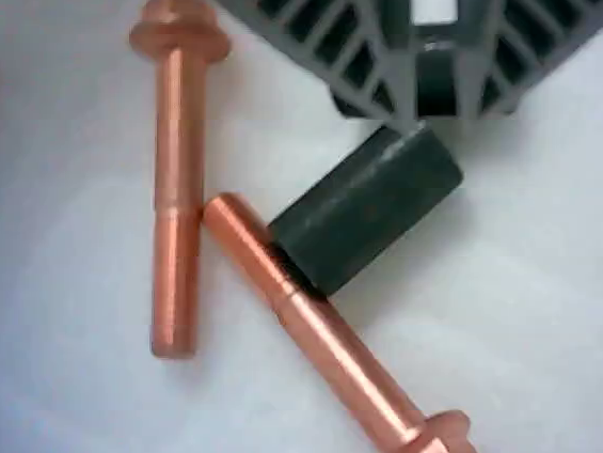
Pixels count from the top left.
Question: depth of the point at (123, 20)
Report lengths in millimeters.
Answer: 163 mm

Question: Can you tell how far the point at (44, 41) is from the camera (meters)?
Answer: 0.162 m

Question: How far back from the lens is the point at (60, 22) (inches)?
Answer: 6.4 in

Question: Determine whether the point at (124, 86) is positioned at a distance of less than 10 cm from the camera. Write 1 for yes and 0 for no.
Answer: 0

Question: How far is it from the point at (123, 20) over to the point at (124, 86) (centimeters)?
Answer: 2.1 cm

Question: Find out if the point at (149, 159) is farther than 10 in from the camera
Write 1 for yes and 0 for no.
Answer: 0

